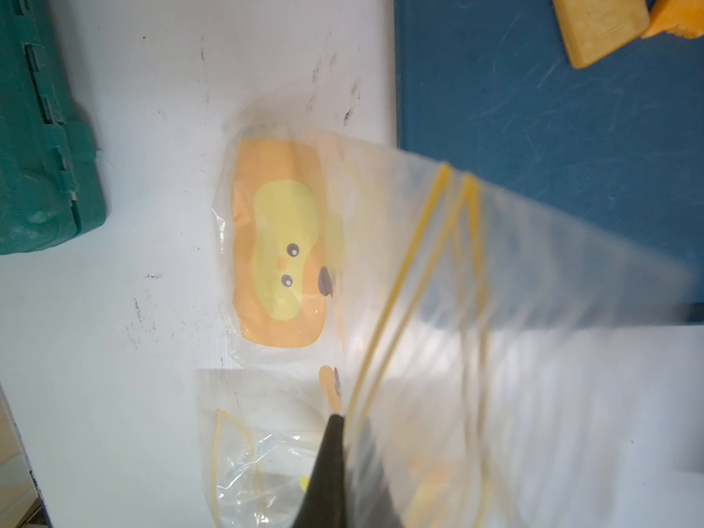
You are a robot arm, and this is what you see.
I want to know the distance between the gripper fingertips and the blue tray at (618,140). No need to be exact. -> My estimate: 8 inches.
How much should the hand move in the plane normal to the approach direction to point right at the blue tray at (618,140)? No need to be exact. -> It's 6 inches right and 3 inches up in the gripper's frame.
